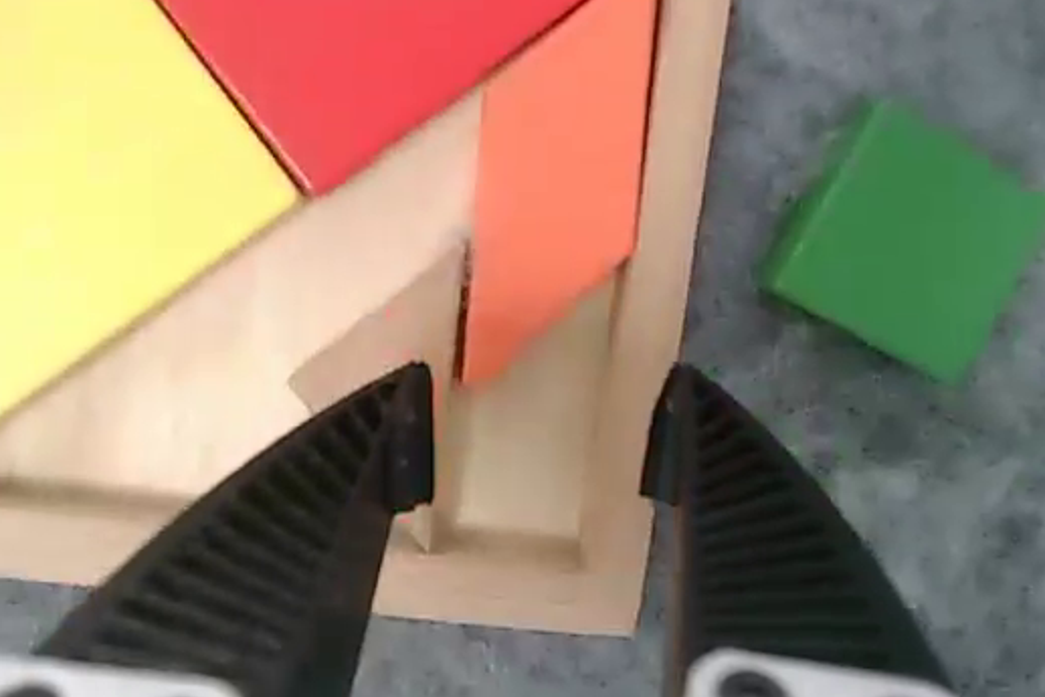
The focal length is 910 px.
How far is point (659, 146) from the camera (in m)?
0.148
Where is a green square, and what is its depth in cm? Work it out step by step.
Position in the image: (906, 237)
Edges: (811, 181), (1009, 299)
Apparent size = √((1009 - 811)² + (299 - 181)²) = 230 px
Real size ≈ 3.8 cm
Depth = focal length × real size / apparent size = 910 × 3.8 / 230 = 15.0 cm
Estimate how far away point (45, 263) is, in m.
0.138
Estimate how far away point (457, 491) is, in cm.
14.9
